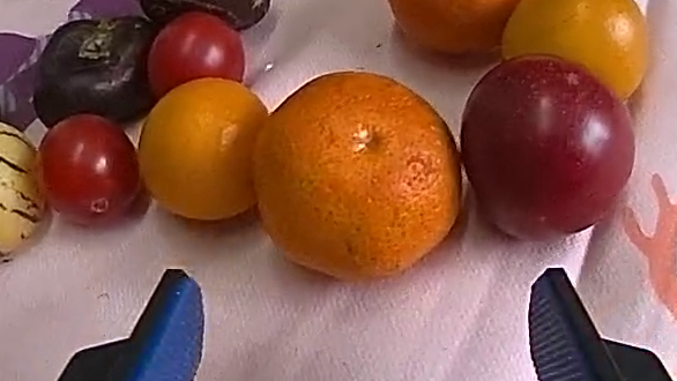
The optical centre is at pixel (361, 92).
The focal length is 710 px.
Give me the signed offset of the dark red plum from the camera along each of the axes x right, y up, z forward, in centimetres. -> (3.7, -0.8, 14.4)
